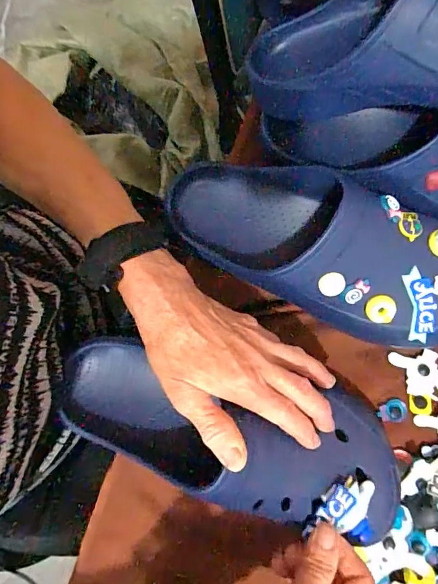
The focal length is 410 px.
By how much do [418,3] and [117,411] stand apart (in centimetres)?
38.8

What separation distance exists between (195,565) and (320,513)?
0.133m

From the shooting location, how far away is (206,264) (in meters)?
0.376

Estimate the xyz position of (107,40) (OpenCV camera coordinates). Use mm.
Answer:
(-239, -545, 861)

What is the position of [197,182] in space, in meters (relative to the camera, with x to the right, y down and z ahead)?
(-0.020, -0.108, 0.396)

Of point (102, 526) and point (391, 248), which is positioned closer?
point (391, 248)

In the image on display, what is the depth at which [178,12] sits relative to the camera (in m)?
0.871

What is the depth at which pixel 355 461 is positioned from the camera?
1.080 feet

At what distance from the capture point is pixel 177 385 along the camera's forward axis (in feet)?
0.933

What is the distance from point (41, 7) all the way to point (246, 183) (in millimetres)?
1212

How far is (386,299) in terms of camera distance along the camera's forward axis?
0.331 metres

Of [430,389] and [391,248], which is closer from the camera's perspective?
[391,248]

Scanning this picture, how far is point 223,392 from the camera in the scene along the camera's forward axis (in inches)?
11.37

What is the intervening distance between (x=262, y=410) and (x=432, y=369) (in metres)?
0.184

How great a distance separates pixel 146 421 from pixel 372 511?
0.634 feet

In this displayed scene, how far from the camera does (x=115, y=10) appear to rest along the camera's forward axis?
92.8 centimetres

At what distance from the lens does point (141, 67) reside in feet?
2.825

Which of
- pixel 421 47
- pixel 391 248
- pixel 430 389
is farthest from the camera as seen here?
pixel 430 389

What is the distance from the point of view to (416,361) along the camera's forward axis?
377 millimetres

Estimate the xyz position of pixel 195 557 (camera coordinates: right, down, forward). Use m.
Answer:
(-0.018, 0.224, 0.373)

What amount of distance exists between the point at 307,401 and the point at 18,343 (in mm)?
198

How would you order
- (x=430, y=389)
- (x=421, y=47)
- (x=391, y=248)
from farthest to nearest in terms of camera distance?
(x=430, y=389) > (x=391, y=248) > (x=421, y=47)
